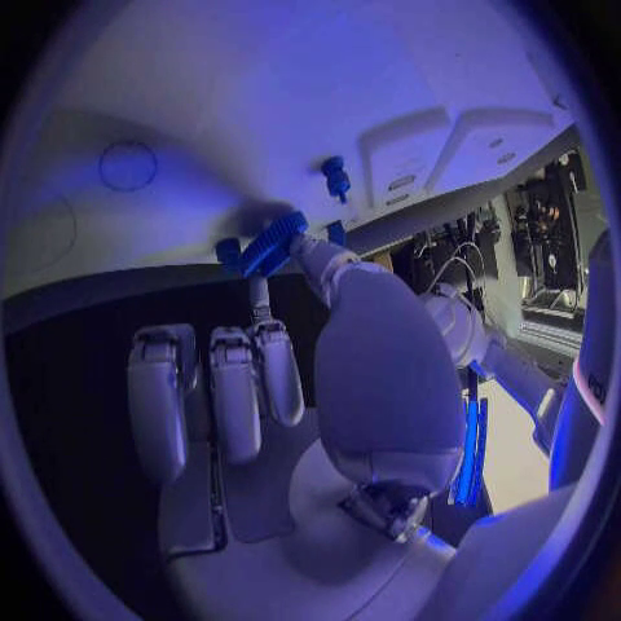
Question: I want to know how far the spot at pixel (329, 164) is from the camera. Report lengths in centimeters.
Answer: roughly 8.6 centimeters

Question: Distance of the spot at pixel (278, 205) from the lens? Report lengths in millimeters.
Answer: roughly 117 millimeters

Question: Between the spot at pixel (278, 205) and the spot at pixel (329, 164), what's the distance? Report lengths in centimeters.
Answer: roughly 4.5 centimeters

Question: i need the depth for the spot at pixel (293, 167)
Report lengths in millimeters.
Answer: roughly 83 millimeters

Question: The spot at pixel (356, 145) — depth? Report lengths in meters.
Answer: roughly 0.077 meters

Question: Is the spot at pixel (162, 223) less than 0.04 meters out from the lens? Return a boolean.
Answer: false

